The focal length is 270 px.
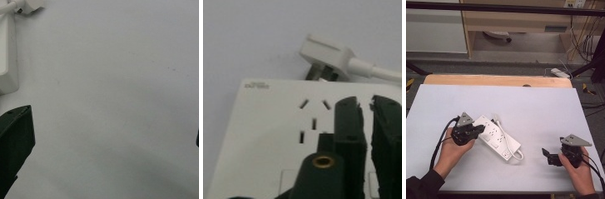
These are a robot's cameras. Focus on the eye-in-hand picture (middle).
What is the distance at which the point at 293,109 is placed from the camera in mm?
162

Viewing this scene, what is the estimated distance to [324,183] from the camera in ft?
0.208

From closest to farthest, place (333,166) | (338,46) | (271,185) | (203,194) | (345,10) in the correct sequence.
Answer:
(333,166), (271,185), (203,194), (338,46), (345,10)

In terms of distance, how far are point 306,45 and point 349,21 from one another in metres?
0.090

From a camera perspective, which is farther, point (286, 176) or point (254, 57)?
point (254, 57)

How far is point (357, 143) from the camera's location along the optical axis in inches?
2.98

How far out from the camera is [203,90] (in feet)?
0.675

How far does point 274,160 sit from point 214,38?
0.145 m

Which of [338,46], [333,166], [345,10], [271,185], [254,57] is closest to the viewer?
[333,166]

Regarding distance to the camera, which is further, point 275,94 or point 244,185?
point 275,94

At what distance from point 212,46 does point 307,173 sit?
19.5cm

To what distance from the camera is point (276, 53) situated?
230 mm

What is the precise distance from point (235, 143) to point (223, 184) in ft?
0.074

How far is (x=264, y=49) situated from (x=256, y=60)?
0.042ft

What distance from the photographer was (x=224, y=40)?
0.794 ft

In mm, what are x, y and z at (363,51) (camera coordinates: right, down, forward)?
(53, -42, 230)

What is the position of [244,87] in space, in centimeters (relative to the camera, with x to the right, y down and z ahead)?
(-3.6, -0.8, 17.4)

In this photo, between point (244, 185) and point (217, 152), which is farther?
point (217, 152)

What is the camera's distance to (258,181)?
134 millimetres

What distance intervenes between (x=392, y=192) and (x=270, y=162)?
7.8 centimetres

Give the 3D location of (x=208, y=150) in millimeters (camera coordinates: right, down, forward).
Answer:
(-57, 31, 174)

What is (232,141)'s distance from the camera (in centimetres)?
14.9

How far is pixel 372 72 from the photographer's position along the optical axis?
176 mm
